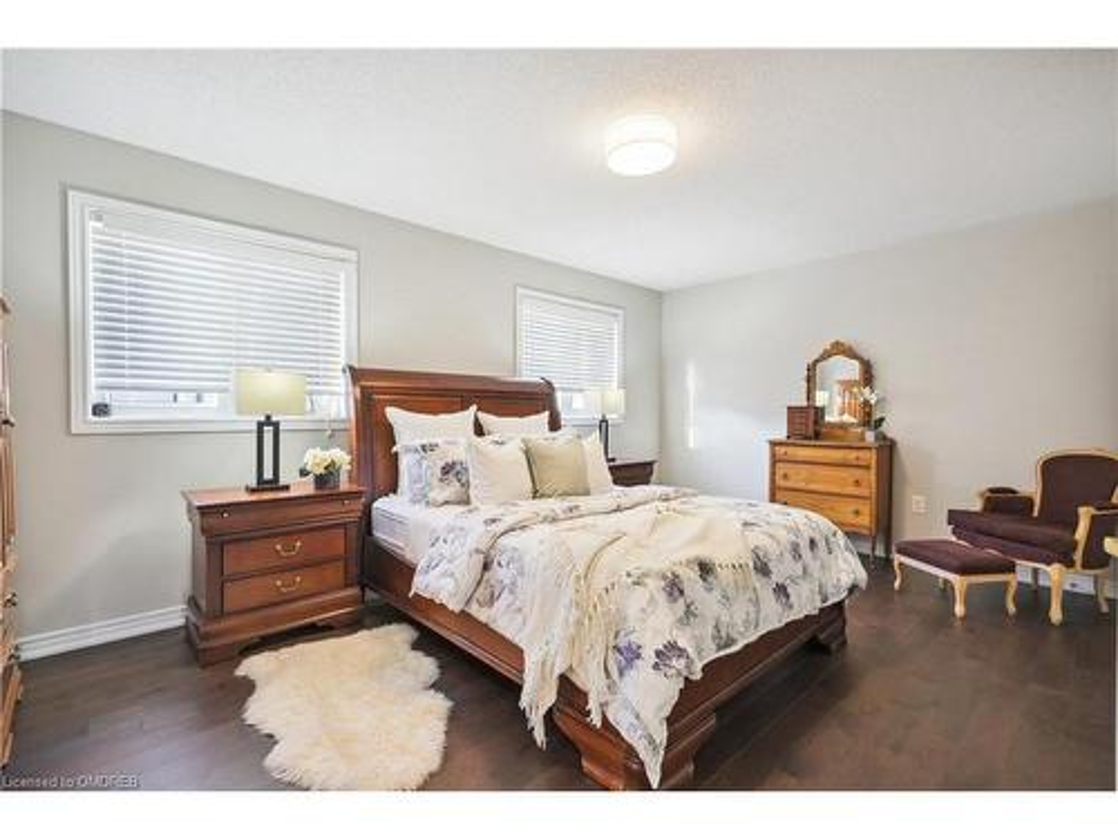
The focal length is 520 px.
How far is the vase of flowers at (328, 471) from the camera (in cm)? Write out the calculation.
Edges: (300, 468), (349, 468)
True size ≈ 26.4 cm
Size in the image = 349 - 300 = 49 px
Depth = focal length × true size / size in the image = 520 × 26.4 / 49 = 280.2 cm
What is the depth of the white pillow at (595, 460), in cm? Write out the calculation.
Edges: (593, 433), (602, 493)
True size ≈ 36.9 cm
Size in the image = √((602 - 593)² + (493 - 433)²) = 61 px
Depth = focal length × true size / size in the image = 520 × 36.9 / 61 = 314.6 cm
